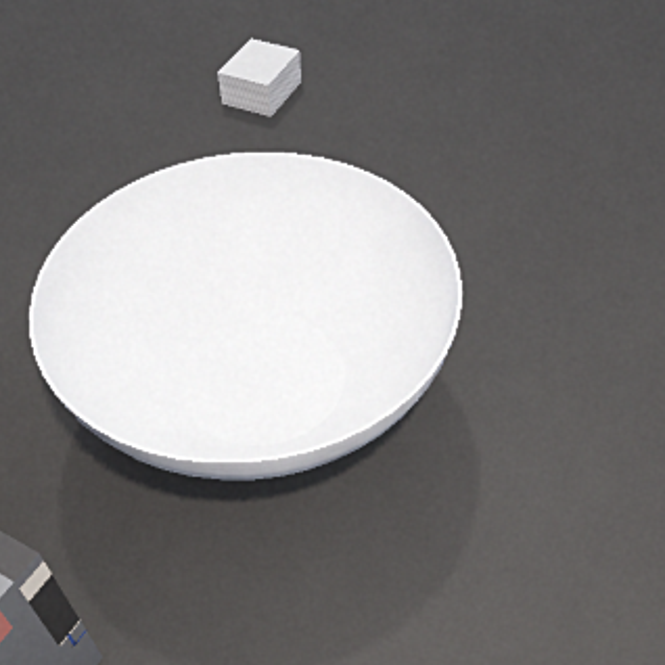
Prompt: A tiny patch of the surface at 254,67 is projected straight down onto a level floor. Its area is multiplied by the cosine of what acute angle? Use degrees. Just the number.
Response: 0

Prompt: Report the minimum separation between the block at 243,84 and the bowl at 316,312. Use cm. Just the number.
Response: 10

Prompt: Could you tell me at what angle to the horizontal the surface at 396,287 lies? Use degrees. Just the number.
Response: 49

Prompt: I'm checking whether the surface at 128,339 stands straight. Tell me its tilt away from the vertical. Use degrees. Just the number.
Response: 47

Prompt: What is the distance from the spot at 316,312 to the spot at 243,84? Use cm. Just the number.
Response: 15

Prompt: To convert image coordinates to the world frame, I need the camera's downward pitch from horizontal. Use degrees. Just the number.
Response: 49

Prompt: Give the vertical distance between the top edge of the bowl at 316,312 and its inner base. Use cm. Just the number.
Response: 5

